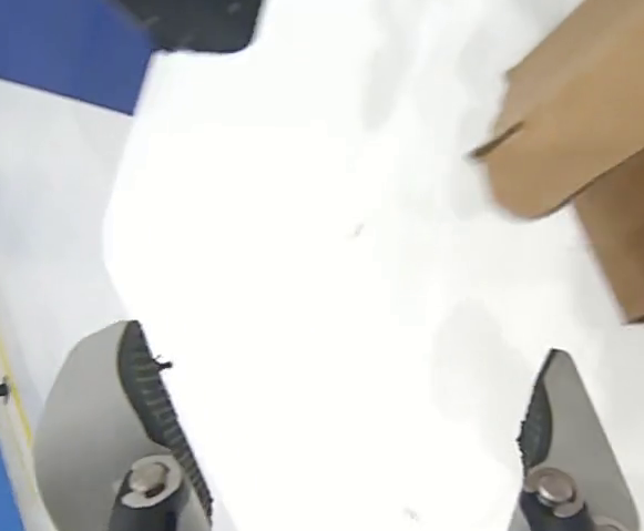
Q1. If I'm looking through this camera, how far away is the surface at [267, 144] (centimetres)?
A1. About 37.7 centimeters.

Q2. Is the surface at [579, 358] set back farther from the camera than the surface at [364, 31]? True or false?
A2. False

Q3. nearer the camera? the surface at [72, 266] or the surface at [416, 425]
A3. Should be the surface at [416, 425].

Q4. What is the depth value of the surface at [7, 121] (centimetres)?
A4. Its depth is about 356.5 centimeters.

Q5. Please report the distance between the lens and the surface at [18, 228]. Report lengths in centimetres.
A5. The depth is 332.4 centimeters.

